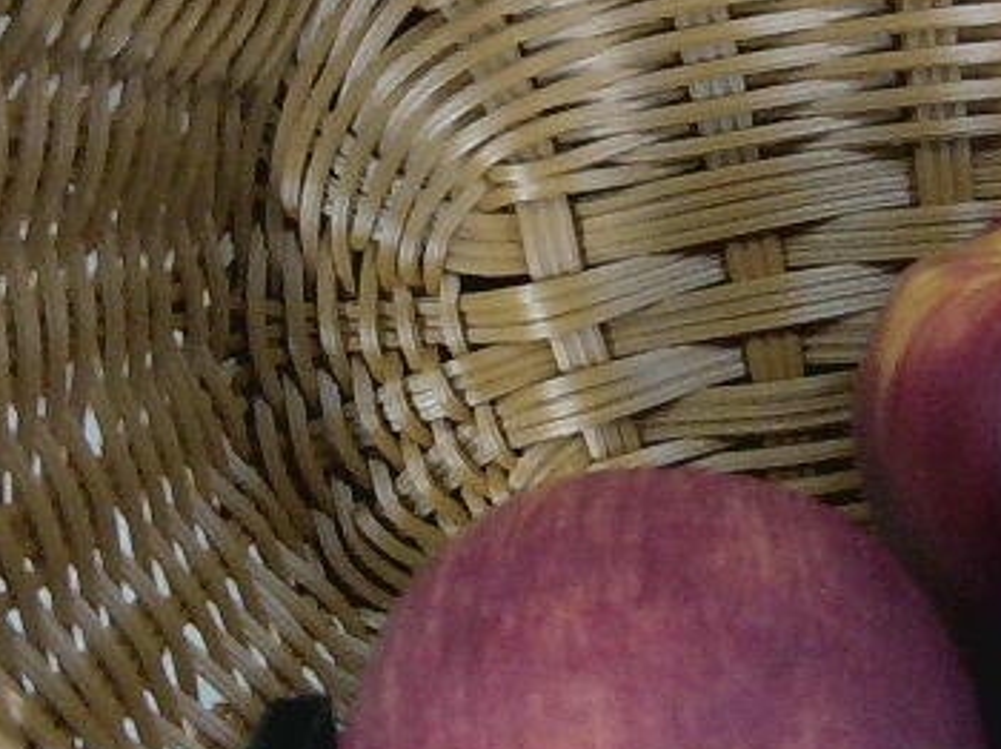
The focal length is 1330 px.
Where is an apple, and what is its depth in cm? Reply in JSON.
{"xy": [664, 713], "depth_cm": 12.6}
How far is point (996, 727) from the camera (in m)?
0.141
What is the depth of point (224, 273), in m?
0.214
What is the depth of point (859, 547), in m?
0.149
